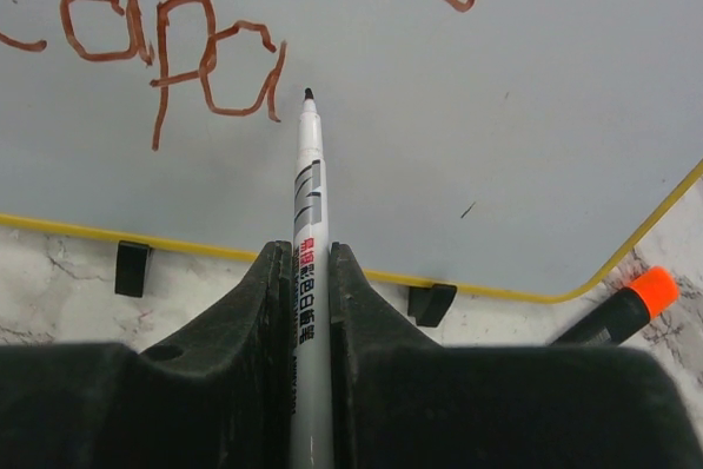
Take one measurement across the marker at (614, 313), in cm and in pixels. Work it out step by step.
Physical size ≈ 2.5 cm
Edges: (605, 301), (630, 334)
Apparent size = √((630 - 605)² + (334 - 301)²) = 41 px
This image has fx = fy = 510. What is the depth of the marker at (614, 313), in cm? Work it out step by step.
Depth = focal length × physical size / apparent size = 510 × 2.5 / 41 = 31.1 cm
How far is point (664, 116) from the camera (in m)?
0.221
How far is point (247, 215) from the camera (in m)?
0.236
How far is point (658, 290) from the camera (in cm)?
33.9
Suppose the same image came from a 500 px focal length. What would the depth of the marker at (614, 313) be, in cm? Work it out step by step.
Depth = focal length × physical size / apparent size = 500 × 2.5 / 41 = 30.5 cm
